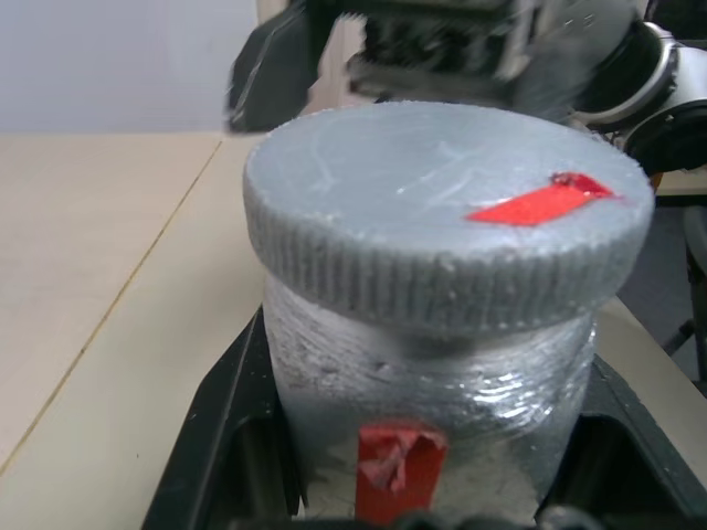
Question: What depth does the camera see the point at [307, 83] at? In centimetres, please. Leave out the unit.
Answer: 12.5

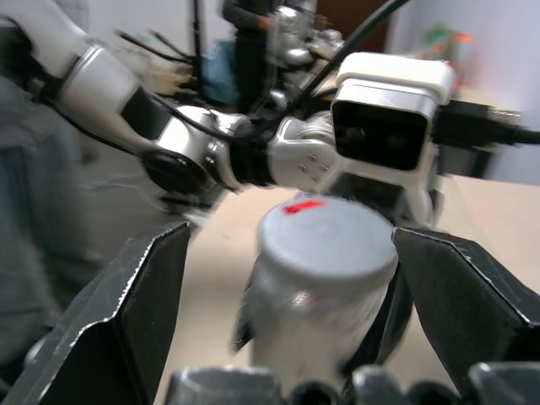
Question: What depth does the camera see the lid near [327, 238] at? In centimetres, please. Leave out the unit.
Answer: 10.7

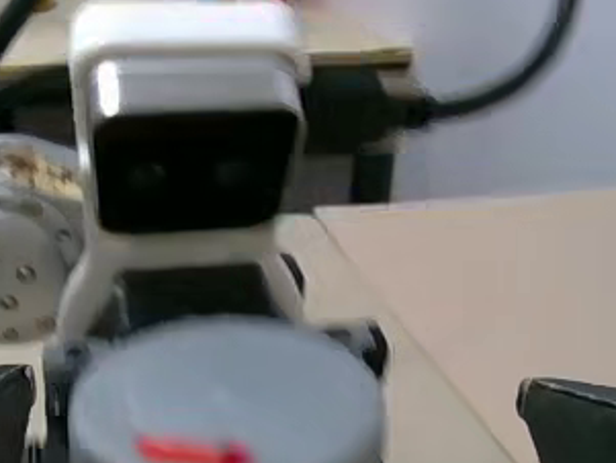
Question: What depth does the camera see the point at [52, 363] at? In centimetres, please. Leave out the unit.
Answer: 15.6

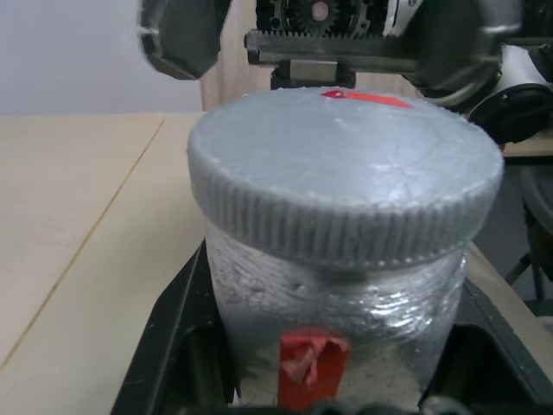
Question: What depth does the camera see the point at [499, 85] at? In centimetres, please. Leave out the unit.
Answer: 25.8

